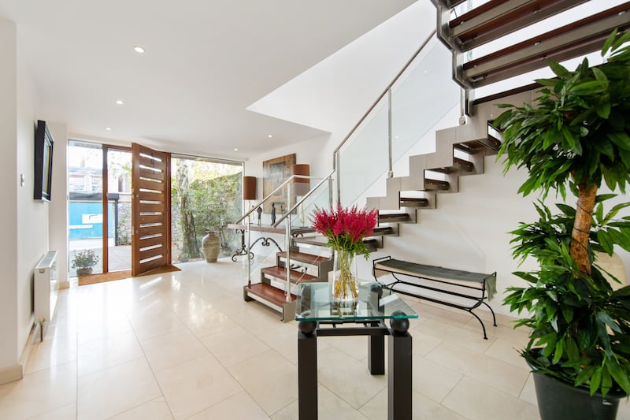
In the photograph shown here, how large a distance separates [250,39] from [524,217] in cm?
321

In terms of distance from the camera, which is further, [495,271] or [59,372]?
[495,271]

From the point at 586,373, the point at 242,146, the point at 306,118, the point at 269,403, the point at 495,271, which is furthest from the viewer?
the point at 242,146

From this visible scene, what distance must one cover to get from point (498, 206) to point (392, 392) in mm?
2404

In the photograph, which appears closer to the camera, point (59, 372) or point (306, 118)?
point (59, 372)

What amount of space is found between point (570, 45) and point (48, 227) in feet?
21.7

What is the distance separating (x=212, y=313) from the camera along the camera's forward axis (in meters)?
3.34

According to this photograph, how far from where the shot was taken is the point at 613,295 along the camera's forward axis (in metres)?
1.30

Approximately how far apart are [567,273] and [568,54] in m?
1.78

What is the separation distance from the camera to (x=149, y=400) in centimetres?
183

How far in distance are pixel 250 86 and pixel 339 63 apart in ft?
6.60

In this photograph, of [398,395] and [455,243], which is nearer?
[398,395]

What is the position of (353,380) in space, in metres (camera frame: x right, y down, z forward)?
(0.29, 1.29, 2.00)

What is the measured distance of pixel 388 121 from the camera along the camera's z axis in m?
3.33

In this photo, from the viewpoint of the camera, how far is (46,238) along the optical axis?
12.4ft

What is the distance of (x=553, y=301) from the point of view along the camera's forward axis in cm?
136

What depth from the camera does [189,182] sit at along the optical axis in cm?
652

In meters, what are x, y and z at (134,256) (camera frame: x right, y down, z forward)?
(-3.47, 0.89, 5.10)

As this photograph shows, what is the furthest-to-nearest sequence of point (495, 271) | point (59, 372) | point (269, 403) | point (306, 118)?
point (306, 118), point (495, 271), point (59, 372), point (269, 403)

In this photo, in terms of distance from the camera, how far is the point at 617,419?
163cm

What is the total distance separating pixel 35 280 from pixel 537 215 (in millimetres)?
5101

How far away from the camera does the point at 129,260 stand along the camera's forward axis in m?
5.68

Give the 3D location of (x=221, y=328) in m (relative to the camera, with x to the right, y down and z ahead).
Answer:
(-1.02, 1.30, 2.91)
